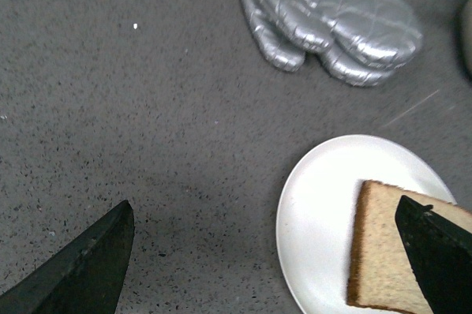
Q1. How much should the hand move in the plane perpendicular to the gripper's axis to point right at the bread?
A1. 11.3 centimeters right, 15.3 centimeters down.

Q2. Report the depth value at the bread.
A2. 25.6 centimeters.

